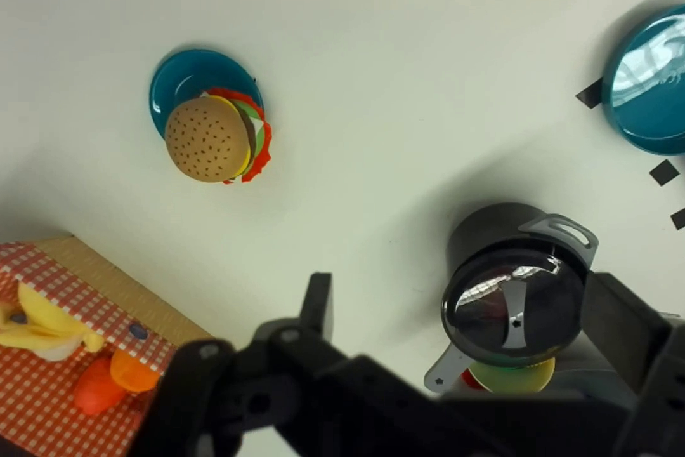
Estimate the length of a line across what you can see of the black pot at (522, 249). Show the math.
Actual size ≈ 14.1 cm
Opposite edges: (502, 366), (528, 206)
Size in the image = √((528 − 502)² + (366 − 206)²) = 162 px
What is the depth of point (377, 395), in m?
0.088
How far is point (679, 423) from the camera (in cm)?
7.9
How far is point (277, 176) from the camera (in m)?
0.431
